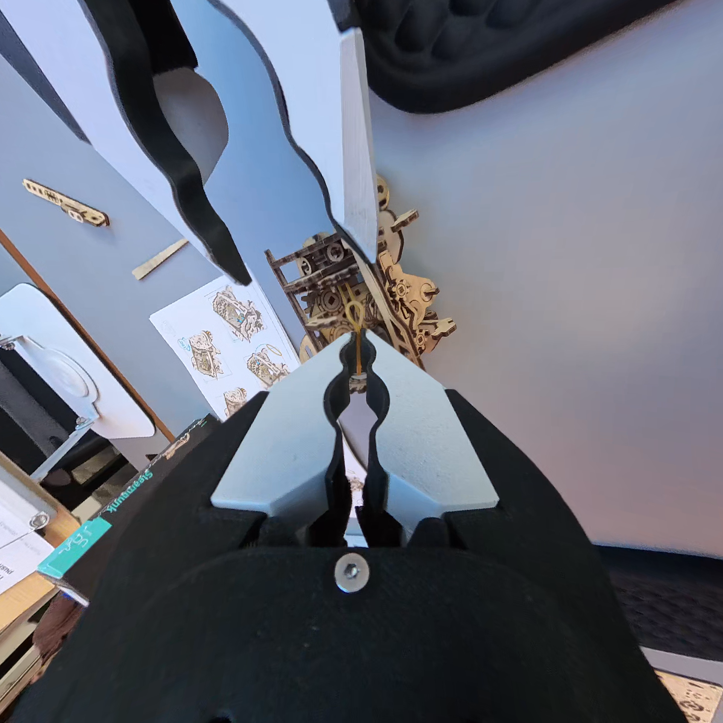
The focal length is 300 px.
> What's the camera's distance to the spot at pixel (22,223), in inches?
11.2 in
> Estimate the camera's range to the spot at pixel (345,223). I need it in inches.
4.0 in
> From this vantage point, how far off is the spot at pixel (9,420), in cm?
96.0 cm
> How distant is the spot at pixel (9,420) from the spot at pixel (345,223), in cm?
142.0 cm
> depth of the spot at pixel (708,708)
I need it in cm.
32.9 cm
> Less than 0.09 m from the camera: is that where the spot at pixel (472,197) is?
Nope
